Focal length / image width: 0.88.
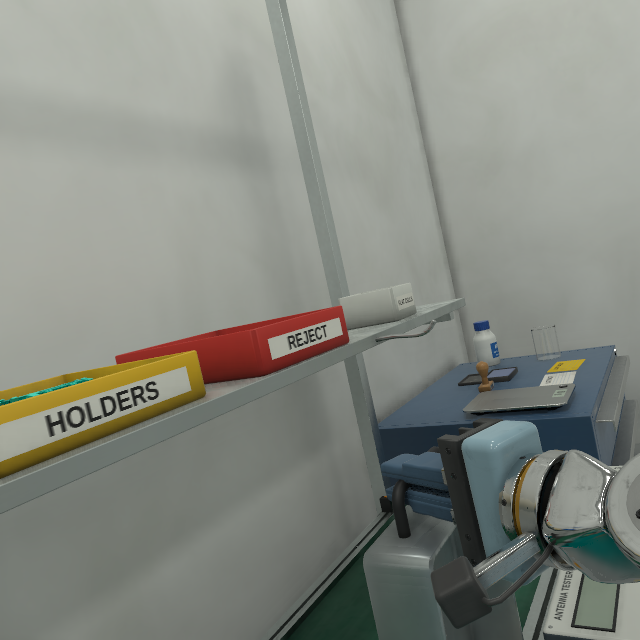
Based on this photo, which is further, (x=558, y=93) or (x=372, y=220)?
(x=558, y=93)

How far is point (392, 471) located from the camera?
0.46 metres

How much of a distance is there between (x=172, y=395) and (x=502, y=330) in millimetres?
1732

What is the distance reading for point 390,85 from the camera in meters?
1.85

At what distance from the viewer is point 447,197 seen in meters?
2.02

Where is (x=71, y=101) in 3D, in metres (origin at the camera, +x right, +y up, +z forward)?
(-0.350, 0.308, 0.798)

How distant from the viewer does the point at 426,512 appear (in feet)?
1.42

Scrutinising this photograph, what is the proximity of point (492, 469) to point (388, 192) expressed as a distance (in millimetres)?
1428

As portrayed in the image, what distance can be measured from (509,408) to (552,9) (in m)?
1.33

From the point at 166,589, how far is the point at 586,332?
1.56 metres

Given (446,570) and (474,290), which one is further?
(474,290)

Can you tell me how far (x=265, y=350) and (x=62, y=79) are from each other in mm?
546

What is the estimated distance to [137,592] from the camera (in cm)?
76.1

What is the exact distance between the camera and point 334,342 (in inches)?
24.80

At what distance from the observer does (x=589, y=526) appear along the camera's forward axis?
0.30m

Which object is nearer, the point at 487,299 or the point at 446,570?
the point at 446,570

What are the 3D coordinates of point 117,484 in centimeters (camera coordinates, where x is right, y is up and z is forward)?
(-27.2, -22.1, 76.2)

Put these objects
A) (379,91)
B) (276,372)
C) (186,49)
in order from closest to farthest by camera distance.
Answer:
(276,372), (186,49), (379,91)

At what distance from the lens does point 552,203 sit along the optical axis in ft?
6.07

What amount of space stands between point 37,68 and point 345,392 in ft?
2.82

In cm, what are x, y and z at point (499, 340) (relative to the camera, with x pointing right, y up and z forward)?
(63.5, -7.3, 200.6)

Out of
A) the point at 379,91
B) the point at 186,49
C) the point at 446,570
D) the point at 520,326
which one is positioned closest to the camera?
the point at 446,570

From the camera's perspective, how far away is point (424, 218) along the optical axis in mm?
1924
